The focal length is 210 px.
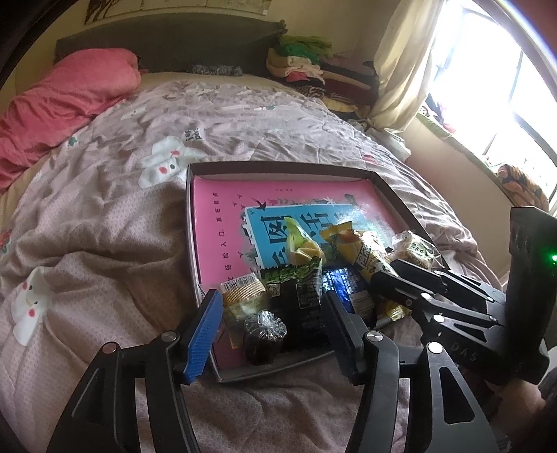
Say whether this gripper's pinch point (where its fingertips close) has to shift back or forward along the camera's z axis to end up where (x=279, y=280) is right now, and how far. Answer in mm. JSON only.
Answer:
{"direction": "forward", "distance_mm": 35}

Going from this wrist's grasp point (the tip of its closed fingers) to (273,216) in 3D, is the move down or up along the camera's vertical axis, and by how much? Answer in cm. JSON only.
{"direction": "up", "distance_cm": 6.0}

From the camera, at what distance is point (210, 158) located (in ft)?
0.979

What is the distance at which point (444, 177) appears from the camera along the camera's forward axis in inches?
49.28

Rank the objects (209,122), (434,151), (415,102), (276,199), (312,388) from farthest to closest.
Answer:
1. (434,151)
2. (415,102)
3. (209,122)
4. (276,199)
5. (312,388)

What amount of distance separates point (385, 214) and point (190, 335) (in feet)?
1.047

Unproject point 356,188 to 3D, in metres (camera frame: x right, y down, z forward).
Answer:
(0.134, -0.082, 0.328)

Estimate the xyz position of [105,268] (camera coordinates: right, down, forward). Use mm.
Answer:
(-152, 27, 149)

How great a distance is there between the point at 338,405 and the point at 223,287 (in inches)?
5.23

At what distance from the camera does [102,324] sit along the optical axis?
0.383 feet

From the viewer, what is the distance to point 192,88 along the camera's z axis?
0.622 metres

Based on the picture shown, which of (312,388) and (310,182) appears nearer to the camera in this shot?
(312,388)

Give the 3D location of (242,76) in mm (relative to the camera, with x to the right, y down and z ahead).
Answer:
(-245, -1269, 1318)

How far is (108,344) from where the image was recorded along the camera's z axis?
0.198ft

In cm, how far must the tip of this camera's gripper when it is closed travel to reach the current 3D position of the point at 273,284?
2.9

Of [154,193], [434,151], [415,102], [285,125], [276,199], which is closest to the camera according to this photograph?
[154,193]

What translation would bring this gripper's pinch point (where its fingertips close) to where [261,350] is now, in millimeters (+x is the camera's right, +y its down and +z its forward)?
(-8, 36, -7)

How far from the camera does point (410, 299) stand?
126mm

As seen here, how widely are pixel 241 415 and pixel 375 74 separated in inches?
89.32

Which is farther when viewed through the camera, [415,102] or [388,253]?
[415,102]

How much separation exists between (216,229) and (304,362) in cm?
14.9

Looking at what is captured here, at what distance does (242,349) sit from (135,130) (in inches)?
17.31

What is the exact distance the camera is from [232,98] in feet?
1.984

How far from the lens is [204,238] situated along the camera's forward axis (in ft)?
0.659

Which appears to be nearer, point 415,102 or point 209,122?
point 209,122

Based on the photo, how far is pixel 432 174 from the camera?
1336 mm

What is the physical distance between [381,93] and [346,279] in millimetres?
1921
